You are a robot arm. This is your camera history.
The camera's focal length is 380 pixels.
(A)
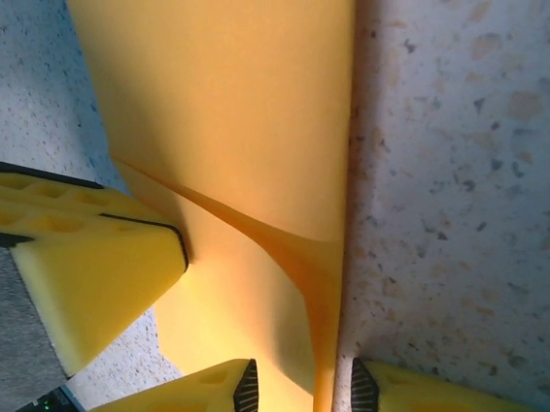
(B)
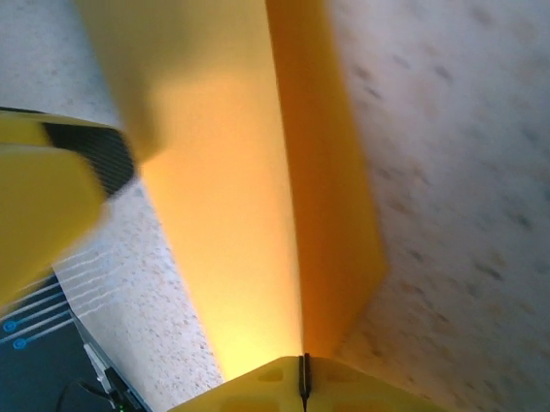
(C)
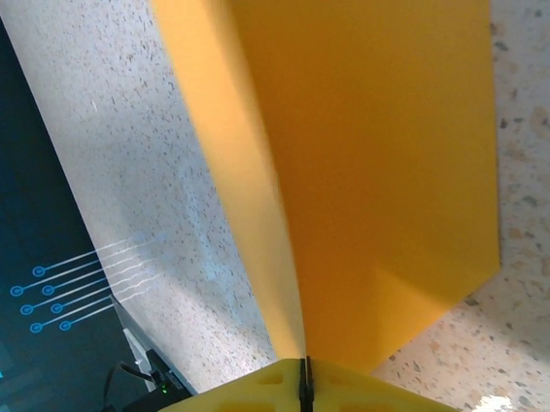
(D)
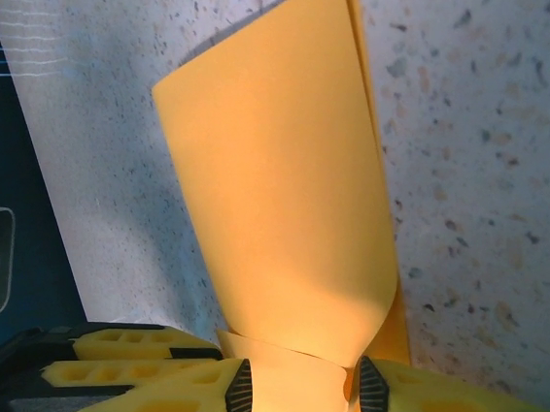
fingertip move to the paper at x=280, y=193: Left 1 cm, up 3 cm, forward 4 cm
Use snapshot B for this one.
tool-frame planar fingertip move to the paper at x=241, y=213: Left 2 cm, up 3 cm
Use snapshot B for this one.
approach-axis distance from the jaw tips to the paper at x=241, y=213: 3 cm
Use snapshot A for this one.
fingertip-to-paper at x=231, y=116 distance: 7 cm
